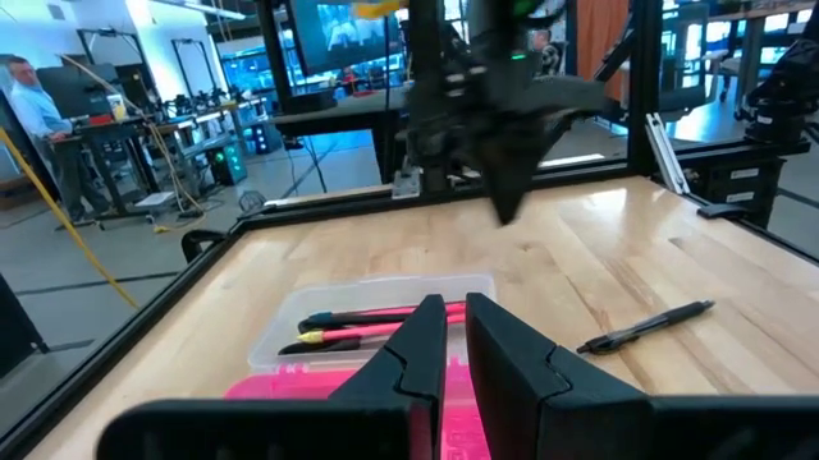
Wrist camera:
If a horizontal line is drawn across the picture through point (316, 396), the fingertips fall above it.
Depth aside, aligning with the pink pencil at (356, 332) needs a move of 6.4 cm to the left and 16.3 cm down.
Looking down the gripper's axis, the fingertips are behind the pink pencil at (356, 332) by 23.5 cm.
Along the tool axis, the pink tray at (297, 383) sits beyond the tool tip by 16.2 cm.
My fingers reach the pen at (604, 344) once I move 14.9 cm to the right, 14.8 cm down and 19.6 cm forward.
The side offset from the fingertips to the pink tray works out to 9.9 cm to the left.
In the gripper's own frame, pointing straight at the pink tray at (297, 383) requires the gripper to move down.
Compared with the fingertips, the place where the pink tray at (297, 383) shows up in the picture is lower.
